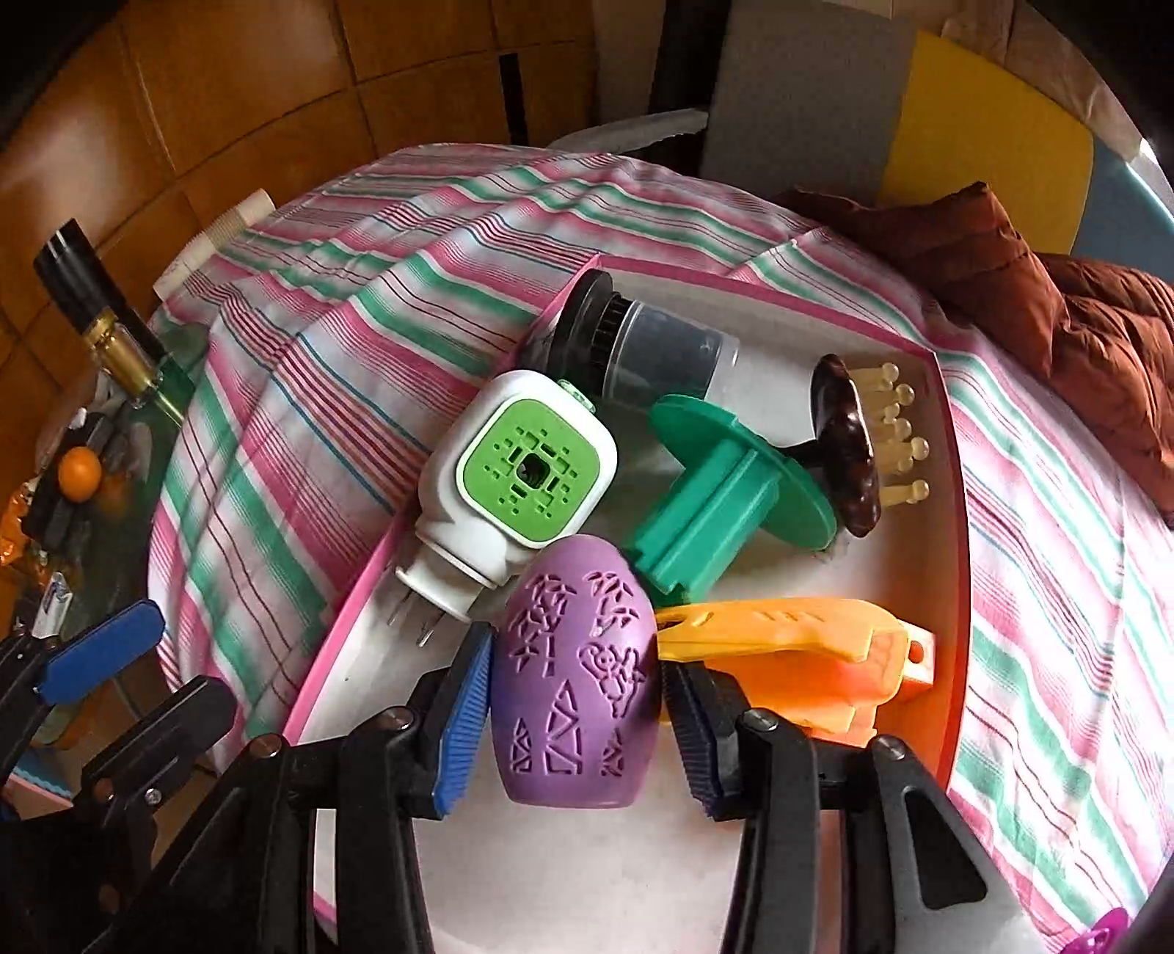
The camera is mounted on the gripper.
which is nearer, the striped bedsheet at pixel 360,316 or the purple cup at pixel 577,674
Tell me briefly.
The purple cup.
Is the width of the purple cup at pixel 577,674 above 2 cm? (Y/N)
Y.
